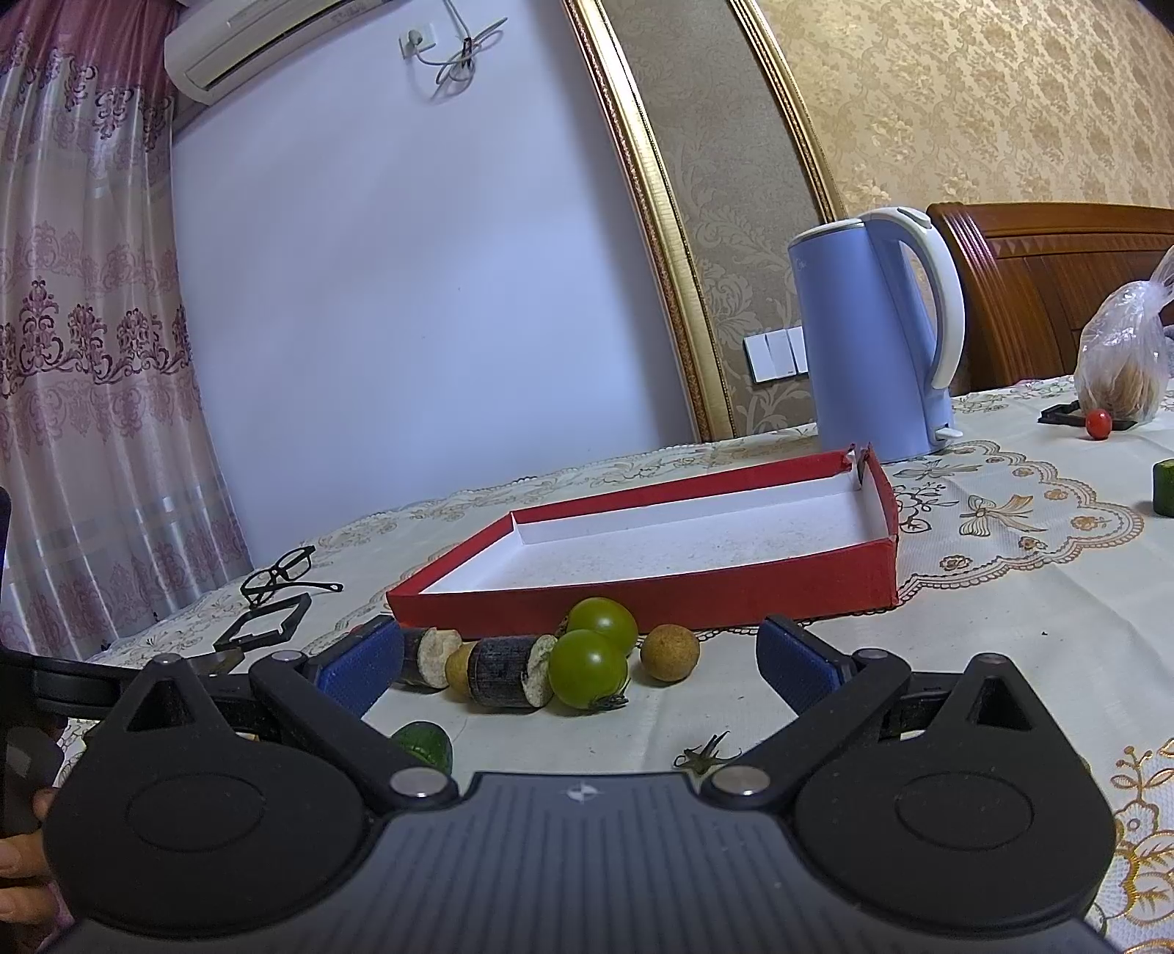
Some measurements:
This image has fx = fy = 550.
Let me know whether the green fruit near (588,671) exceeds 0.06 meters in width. No.
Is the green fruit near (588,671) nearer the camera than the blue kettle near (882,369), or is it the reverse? The green fruit sits closer.
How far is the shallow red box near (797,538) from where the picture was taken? Roughly 0.344 meters from the viewpoint.
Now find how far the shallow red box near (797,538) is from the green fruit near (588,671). I'd say 0.193 meters.
